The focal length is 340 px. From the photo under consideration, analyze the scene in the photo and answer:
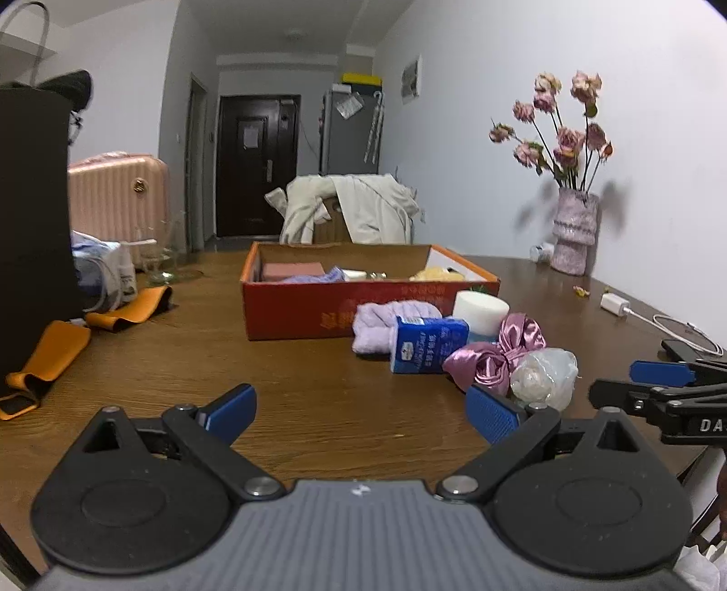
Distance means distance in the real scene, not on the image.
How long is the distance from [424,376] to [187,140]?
3.862 meters

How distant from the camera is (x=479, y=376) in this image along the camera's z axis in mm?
286

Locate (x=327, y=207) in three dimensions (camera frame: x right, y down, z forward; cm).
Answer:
(-14.0, -37.5, 130.2)

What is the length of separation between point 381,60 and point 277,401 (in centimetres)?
364.8

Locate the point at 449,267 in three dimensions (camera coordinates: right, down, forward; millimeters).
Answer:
(146, -60, 558)

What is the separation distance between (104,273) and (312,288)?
15.07 inches

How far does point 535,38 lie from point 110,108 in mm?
3028

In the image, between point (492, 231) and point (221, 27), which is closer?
point (492, 231)

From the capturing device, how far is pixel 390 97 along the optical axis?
2.643 meters

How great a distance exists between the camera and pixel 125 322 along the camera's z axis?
38.5 centimetres

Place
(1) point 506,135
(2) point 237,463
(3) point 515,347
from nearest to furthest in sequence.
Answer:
(2) point 237,463, (3) point 515,347, (1) point 506,135

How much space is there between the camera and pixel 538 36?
2.752ft

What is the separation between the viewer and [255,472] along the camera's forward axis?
6.5cm

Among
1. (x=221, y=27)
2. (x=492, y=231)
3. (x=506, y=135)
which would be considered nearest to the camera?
(x=506, y=135)

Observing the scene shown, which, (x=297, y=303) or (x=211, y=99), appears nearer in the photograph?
(x=297, y=303)

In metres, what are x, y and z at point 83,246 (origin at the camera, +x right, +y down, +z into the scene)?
(-0.478, -0.097, 0.428)

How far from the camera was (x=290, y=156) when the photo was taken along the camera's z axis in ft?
14.411

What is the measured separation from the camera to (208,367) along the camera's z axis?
316mm

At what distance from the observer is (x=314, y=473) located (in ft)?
0.685

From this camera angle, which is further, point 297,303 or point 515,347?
point 297,303

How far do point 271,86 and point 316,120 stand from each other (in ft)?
2.765

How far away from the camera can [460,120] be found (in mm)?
1530

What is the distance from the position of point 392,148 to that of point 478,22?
151.0 centimetres
